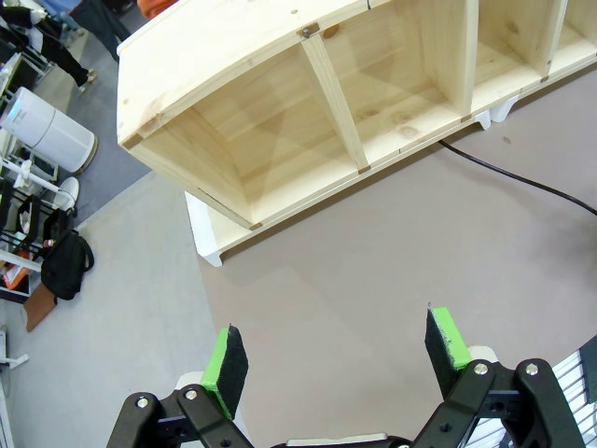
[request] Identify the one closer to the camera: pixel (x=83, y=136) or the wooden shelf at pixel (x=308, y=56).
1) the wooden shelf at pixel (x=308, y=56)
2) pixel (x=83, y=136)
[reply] 1
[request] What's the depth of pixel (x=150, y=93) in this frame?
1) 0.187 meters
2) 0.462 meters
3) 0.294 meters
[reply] 3
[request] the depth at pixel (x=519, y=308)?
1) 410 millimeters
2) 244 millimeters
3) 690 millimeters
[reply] 1
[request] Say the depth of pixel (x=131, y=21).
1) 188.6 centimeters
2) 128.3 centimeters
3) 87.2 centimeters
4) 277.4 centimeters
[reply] 4
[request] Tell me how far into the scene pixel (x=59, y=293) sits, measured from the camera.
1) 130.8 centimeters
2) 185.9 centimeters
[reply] 2
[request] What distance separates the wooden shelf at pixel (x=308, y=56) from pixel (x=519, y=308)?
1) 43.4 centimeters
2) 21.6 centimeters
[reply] 1
